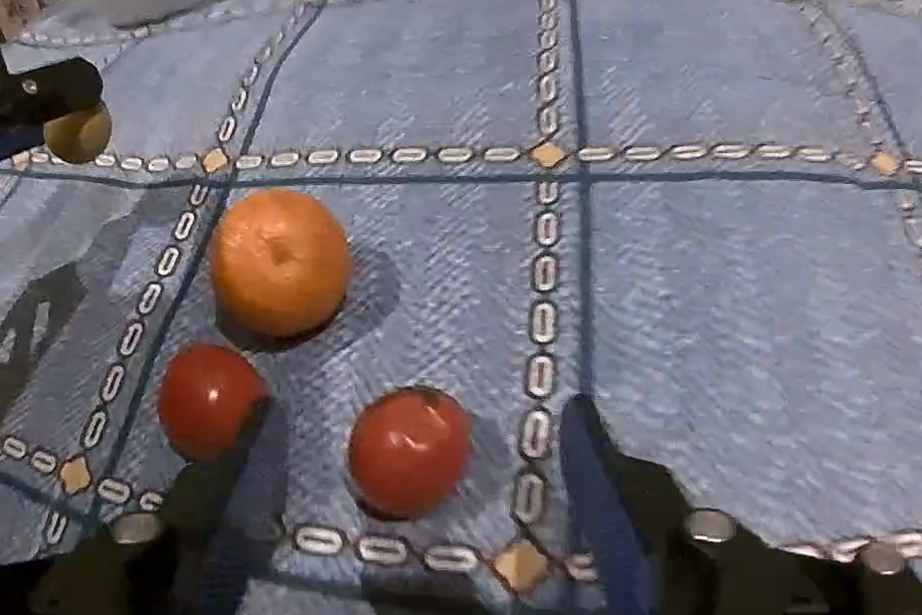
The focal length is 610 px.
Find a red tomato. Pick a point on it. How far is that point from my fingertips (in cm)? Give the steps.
Where the fingertips would meet: pixel (423, 424), depth ≈ 12.9 cm
Red tomato: pixel (408, 451), depth ≈ 12.3 cm
Ahead = object depth − fingertip depth = 12.3 − 12.9 = -0.6 cm
Right of the fingertips ≈ -0.3 cm
Down from the fingertips ≈ 0.4 cm
Straight-line distance = √(ahead² + right² + down²) = √((-0.6)² + (-0.3)² + 0.4²) = 0.8 cm
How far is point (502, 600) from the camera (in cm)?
11.6
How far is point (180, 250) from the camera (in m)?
0.205
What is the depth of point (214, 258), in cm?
16.1
